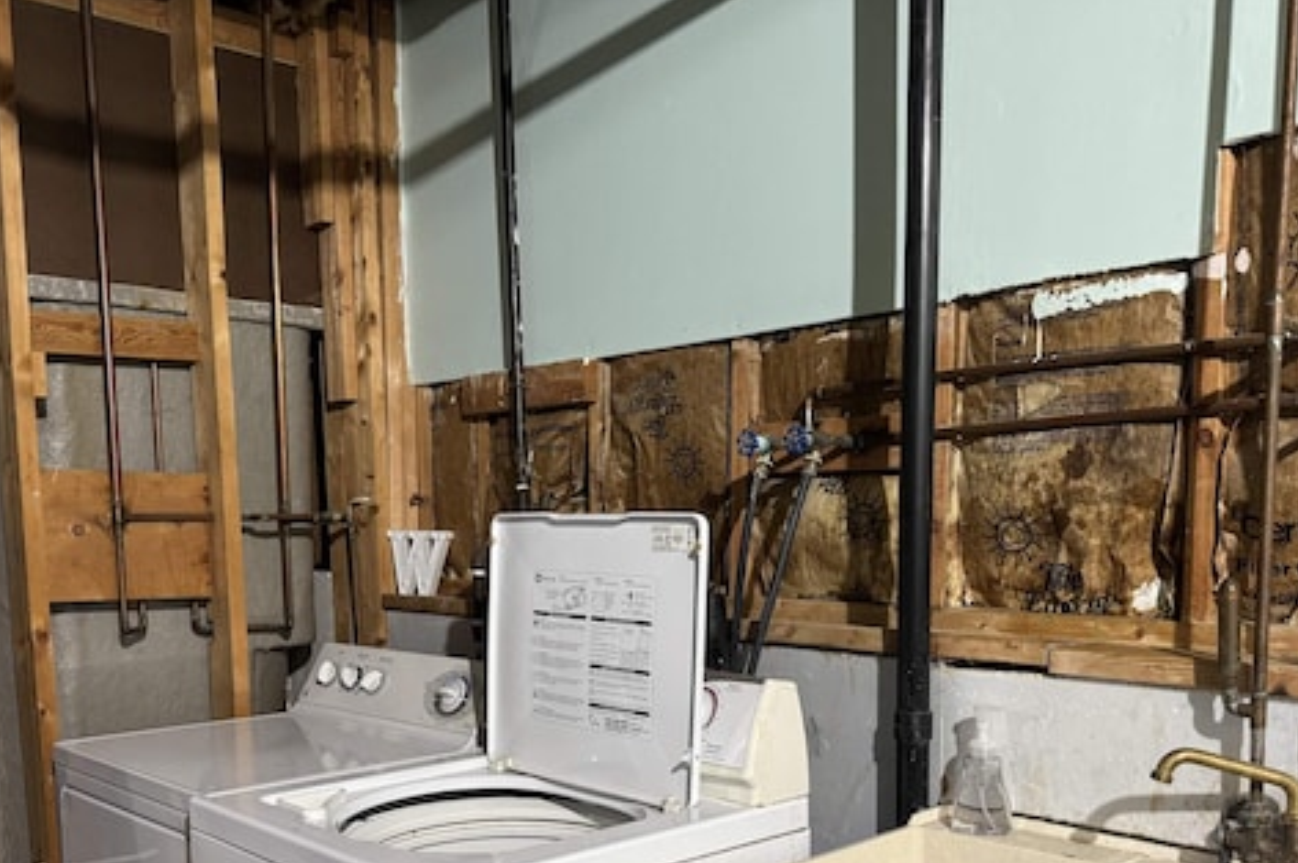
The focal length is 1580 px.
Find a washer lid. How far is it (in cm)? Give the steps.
Pixel: (598, 649)
Edges: (589, 515), (609, 792)
Size in the image = √((609 - 589)² + (792 - 515)²) = 278 px
True size ≈ 46.8 cm
Depth = focal length × true size / size in the image = 1580 × 46.8 / 278 = 266.0 cm
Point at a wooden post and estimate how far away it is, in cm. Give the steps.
Pixel: (347, 325)
Edges: (342, 12), (364, 639)
Size in the image = √((364 - 342)² + (639 - 12)²) = 627 px
True size ≈ 143.4 cm
Depth = focal length × true size / size in the image = 1580 × 143.4 / 627 = 361.4 cm
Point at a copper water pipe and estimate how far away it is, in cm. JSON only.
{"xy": [1137, 416], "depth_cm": 232.4}
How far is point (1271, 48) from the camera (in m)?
2.155
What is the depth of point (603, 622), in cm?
264.5
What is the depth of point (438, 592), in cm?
356.0
